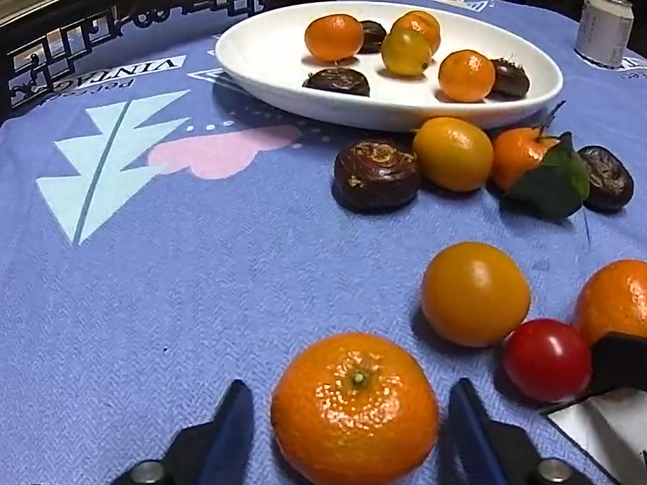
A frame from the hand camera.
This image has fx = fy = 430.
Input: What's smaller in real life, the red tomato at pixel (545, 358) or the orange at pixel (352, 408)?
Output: The red tomato
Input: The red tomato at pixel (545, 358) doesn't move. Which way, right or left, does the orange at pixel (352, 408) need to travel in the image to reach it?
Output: Right
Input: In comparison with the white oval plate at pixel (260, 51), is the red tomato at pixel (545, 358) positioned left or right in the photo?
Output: Right
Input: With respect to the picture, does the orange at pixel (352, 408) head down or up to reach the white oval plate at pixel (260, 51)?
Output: Up
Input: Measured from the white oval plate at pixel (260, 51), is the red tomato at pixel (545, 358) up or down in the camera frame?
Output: Down
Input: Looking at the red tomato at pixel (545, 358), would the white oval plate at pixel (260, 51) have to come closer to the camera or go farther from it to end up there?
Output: Closer
